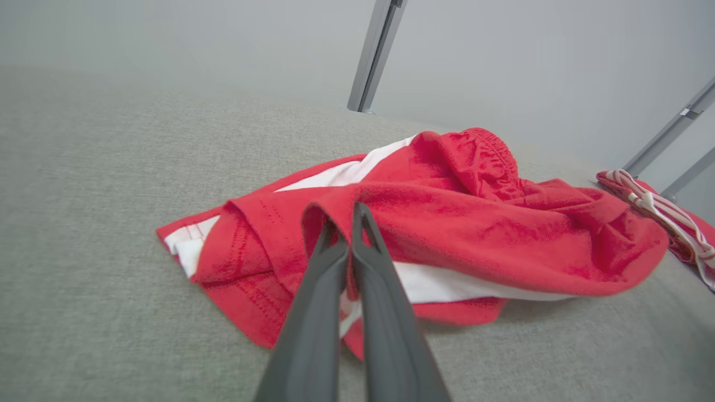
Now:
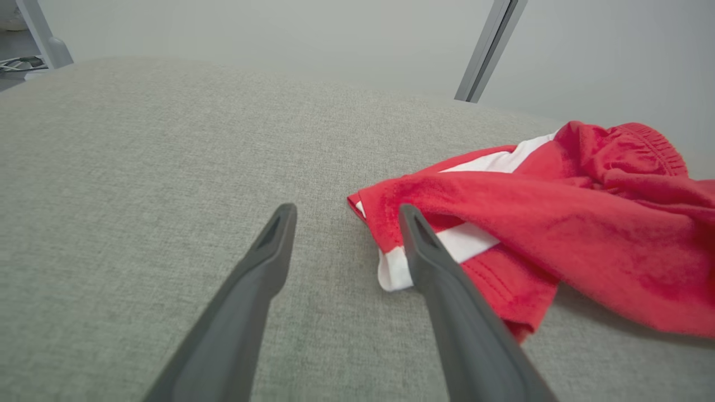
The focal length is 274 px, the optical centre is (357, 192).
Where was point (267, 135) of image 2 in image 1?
[75, 159]
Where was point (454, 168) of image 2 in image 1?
[295, 185]
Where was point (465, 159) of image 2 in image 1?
[310, 173]
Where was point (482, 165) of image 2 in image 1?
[327, 179]
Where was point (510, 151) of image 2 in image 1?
[360, 160]
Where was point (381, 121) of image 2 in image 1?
[233, 133]
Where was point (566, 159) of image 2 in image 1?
[415, 164]
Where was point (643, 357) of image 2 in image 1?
[459, 358]
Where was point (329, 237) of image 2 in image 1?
[122, 281]
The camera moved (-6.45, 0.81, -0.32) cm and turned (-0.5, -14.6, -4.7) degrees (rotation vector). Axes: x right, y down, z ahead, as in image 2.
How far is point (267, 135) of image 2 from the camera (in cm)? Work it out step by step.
Same point in image 1: (75, 159)
Lens distortion: too large to triangulate
Depth ≈ 22.0 cm
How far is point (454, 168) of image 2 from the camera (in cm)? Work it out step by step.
Same point in image 1: (295, 185)
Lens distortion: small
Corrected for the turn = (295, 185) rotated by (0.5, 14.6, 4.7) degrees = (367, 181)
Shift in x = 367 − 454 = -87 px
Pixels from centre = 367 − 357 = 10 px
Depth = (focal length × move right − pixels from centre × move ahead) ÷ shift = (274 × (-6.45) − 10 × (-0.32)) ÷ (-87) = (-1767.3 − (-3.2)) ÷ (-87) = -1764.1 ÷ (-87) = 20.3 cm
